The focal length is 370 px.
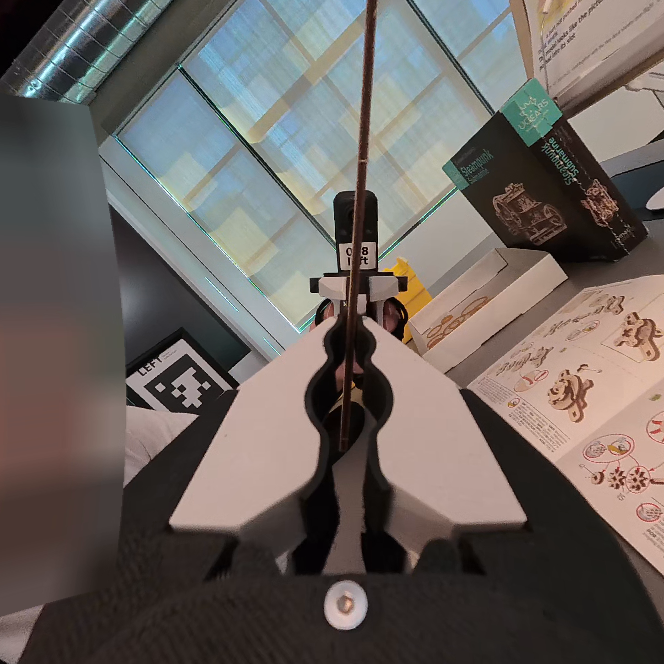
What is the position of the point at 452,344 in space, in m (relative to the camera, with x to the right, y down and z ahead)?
(0.133, 0.015, 0.397)

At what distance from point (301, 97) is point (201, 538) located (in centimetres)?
339.7

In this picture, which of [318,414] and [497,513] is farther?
[318,414]

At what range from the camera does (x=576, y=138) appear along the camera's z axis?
0.307 m

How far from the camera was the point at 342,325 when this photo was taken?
0.126 meters

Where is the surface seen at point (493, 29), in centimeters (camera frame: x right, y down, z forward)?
(119.9, -221.8, 276.8)

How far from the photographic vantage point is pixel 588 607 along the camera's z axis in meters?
0.049

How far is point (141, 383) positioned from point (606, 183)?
1.003m

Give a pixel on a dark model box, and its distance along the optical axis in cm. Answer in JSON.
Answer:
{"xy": [546, 193], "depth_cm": 33.6}

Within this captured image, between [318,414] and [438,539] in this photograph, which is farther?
[318,414]

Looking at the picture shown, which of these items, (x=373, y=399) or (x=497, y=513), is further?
(x=373, y=399)

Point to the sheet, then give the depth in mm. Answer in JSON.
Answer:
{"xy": [362, 122], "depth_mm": 123}

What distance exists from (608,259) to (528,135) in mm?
136

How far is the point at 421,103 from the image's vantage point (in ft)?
9.433

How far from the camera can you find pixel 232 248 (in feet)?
10.288

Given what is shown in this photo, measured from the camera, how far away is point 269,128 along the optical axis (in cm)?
297.6

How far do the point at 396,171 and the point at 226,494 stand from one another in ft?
10.534

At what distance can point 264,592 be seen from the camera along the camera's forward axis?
0.165 feet

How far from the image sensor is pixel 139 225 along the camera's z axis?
2780mm
